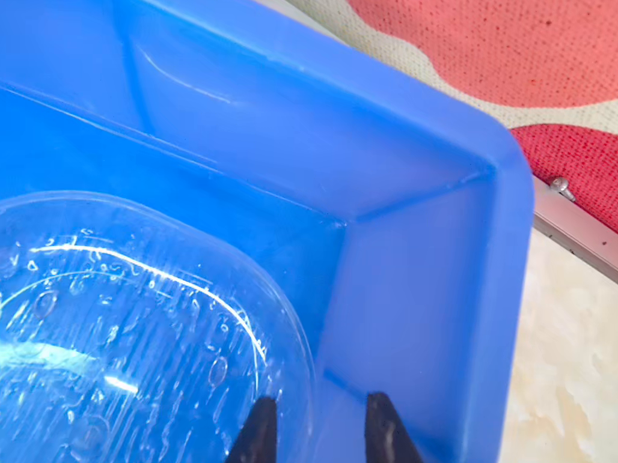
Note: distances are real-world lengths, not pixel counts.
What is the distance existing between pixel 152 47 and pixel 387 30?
0.479 ft

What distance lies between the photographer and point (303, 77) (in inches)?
3.85

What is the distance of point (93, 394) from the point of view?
15.0 cm

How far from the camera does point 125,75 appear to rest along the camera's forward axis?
0.118m

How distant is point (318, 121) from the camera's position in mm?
113

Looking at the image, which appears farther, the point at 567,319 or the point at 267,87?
the point at 567,319

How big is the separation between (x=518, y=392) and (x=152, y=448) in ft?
0.553

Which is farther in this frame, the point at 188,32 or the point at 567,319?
the point at 567,319

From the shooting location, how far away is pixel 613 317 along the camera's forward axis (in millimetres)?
227

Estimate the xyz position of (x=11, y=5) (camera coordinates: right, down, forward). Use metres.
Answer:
(-0.078, -0.056, 0.102)

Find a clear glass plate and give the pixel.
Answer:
[50,373]

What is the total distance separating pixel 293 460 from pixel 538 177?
213 millimetres

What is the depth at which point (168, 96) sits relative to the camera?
12.3 centimetres

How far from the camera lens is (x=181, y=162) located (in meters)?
0.167

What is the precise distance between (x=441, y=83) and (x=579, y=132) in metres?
0.077

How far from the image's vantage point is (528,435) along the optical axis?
20.6 cm

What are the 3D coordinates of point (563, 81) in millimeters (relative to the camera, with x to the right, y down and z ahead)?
(124, -68, 186)

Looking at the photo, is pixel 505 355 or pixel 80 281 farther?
pixel 80 281
